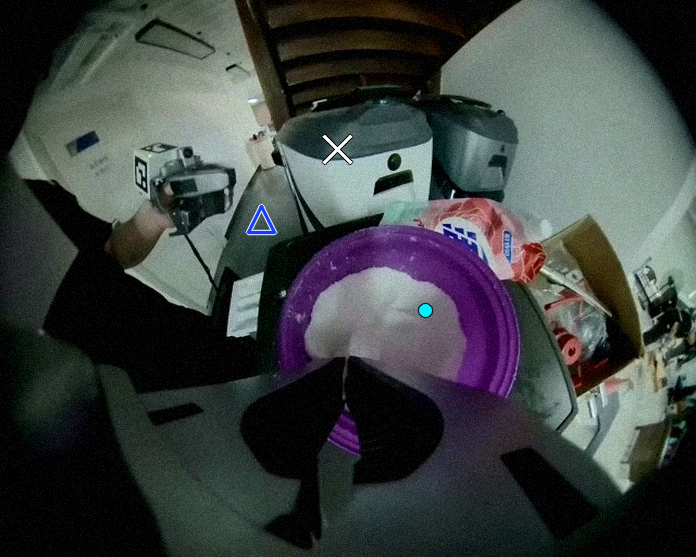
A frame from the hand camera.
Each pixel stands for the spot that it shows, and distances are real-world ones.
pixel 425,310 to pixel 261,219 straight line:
2468 millimeters
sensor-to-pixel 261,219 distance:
2095 millimeters
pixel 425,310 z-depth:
164 millimeters
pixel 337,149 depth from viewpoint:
368 millimeters
